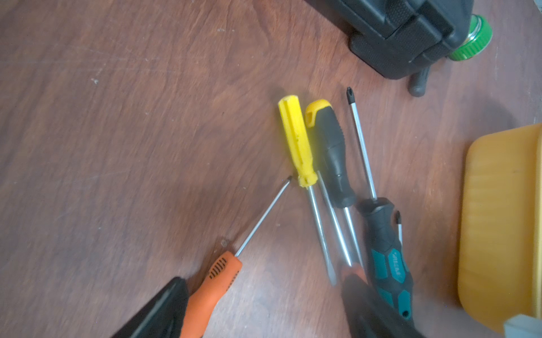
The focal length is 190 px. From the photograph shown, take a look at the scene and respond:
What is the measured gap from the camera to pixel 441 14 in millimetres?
140

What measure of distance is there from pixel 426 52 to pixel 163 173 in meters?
0.231

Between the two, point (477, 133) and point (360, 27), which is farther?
point (477, 133)

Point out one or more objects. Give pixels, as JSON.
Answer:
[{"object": "bright-yellow plastic tub", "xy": [498, 218]}]

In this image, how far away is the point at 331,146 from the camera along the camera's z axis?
15.2cm

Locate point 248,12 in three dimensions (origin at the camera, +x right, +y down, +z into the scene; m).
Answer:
(-0.015, -0.124, 0.155)

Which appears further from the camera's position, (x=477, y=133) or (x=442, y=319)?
(x=477, y=133)

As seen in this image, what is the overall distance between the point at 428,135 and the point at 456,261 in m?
0.158

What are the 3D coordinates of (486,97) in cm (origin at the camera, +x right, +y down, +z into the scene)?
(32.1, -10.5, 27.8)

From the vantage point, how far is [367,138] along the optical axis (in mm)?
197

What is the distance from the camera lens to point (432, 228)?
0.229 m

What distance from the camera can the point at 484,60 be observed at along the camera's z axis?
0.915 feet

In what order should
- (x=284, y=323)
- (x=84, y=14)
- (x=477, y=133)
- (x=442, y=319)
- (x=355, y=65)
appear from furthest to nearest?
1. (x=477, y=133)
2. (x=442, y=319)
3. (x=355, y=65)
4. (x=284, y=323)
5. (x=84, y=14)

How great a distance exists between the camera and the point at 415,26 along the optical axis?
0.476 ft

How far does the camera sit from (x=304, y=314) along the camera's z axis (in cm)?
16.7

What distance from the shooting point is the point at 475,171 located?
0.238 metres

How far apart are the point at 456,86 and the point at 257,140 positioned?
11.51 inches

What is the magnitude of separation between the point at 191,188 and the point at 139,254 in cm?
5.1
